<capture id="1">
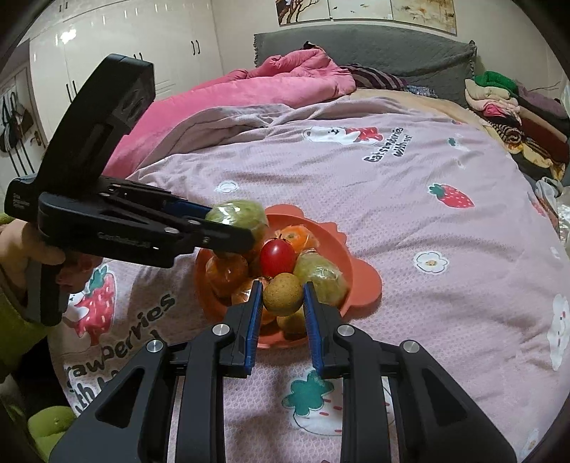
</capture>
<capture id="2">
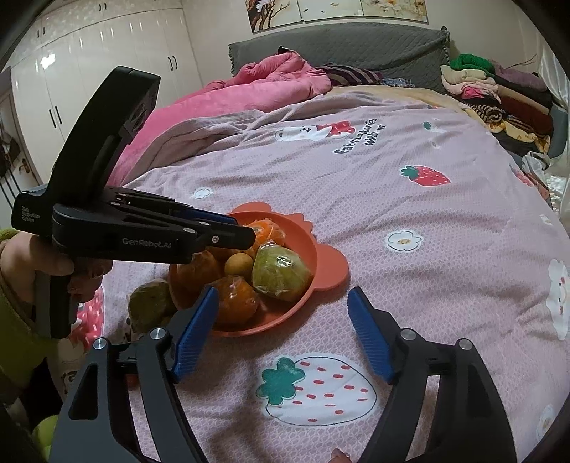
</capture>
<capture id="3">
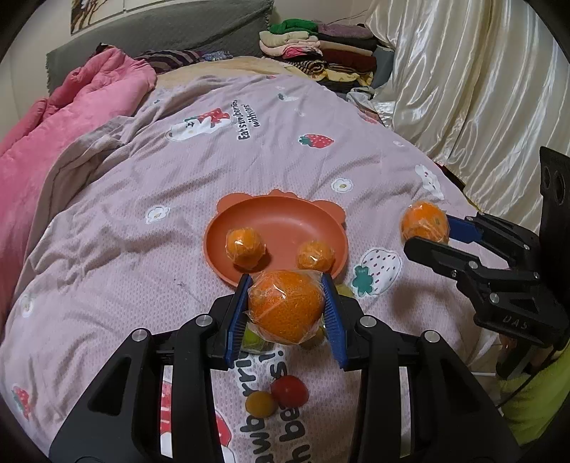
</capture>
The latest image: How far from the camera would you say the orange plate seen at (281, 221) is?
It's roughly 27.3 cm from the lens.
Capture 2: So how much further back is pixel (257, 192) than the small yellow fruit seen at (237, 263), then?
10.0 cm.
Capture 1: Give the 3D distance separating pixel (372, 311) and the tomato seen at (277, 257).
Estimated: 8.5 cm.
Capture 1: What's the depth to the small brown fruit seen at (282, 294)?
11.3 cm from the camera.
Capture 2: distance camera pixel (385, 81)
Roughly 120.8 cm from the viewpoint.
